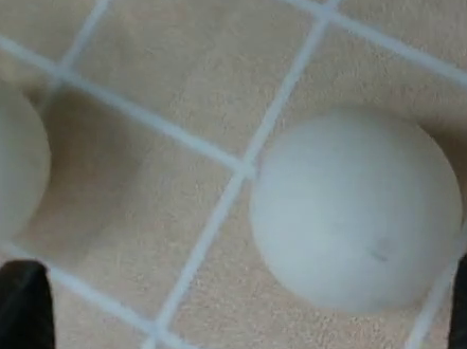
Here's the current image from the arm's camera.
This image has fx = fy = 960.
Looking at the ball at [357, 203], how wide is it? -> Approximately 1.5 inches.
